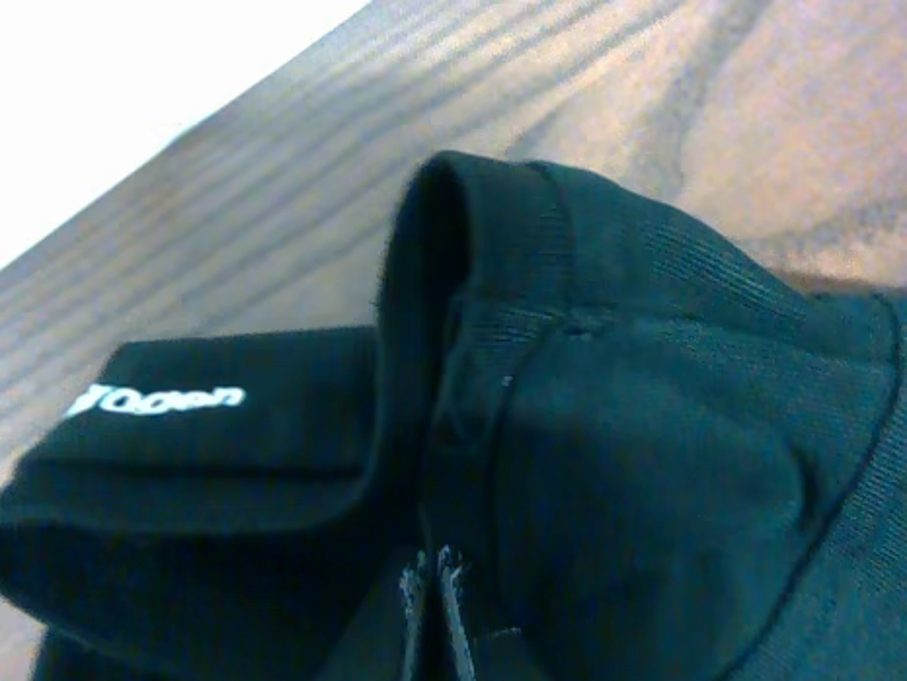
The gripper backs away from the black cloth at pixel (x=707, y=469) by moving to the left.
Left/right direction to push the black cloth at pixel (x=707, y=469) to the white logo at pixel (x=125, y=400): left.
